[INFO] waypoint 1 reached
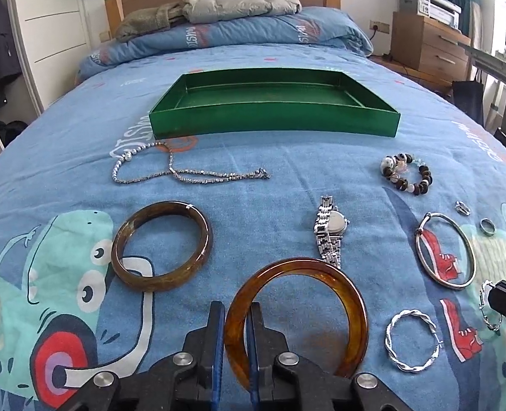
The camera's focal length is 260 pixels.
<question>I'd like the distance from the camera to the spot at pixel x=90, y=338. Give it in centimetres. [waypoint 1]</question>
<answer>12.4 cm</answer>
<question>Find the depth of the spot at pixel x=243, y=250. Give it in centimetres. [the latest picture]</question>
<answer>16.9 cm</answer>
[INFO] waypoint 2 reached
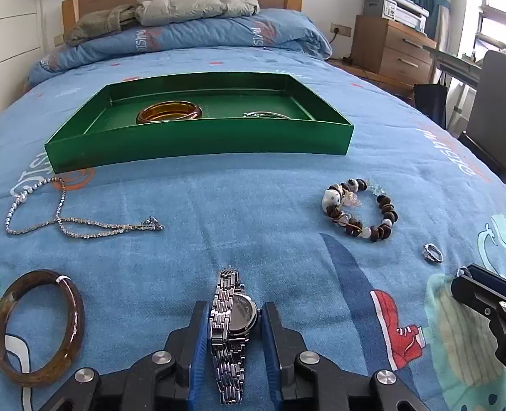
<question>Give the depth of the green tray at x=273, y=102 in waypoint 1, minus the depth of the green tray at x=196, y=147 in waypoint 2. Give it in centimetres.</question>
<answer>4.3 cm</answer>
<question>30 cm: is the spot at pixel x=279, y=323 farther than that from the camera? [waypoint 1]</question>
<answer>No</answer>
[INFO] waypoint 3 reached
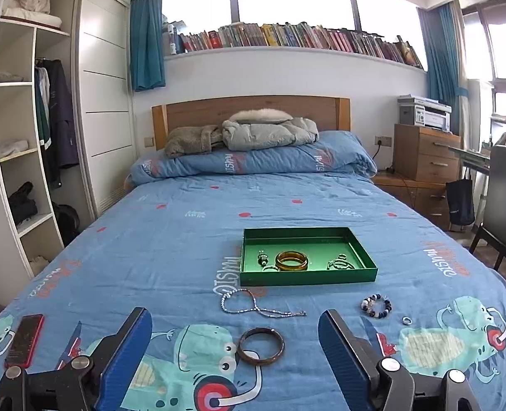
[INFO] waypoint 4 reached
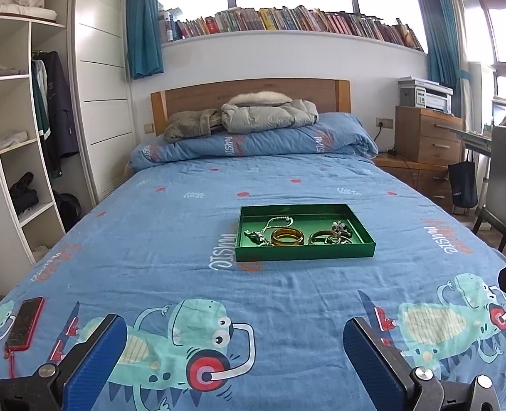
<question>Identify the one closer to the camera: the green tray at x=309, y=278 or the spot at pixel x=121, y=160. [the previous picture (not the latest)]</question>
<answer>The green tray at x=309, y=278</answer>
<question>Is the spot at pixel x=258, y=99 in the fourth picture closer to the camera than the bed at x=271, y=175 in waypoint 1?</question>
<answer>No</answer>
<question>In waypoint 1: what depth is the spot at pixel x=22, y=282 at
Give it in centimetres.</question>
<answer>15.0 cm</answer>
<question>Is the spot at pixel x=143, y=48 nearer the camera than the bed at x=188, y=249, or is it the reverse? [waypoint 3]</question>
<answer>The bed at x=188, y=249</answer>
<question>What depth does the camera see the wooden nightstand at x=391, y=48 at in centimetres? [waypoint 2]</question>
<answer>127.7 cm</answer>
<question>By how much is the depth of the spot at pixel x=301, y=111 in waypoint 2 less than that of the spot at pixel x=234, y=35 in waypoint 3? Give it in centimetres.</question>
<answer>144.6 cm</answer>
